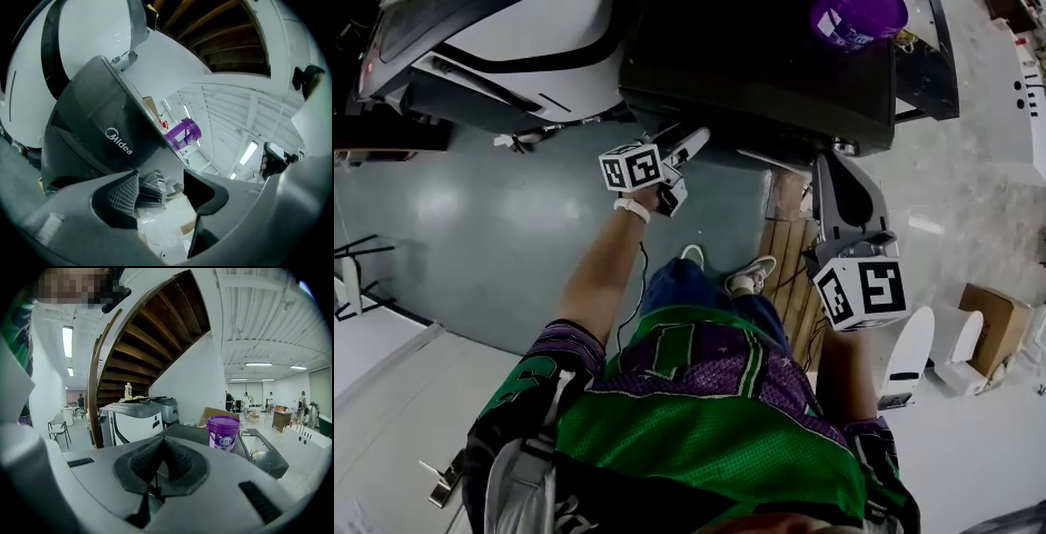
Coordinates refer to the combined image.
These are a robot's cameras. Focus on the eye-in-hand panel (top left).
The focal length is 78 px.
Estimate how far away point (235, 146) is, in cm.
233.9
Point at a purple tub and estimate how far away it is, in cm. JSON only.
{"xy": [182, 132], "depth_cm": 43.2}
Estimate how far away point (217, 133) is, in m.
3.134
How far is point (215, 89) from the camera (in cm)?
187.2
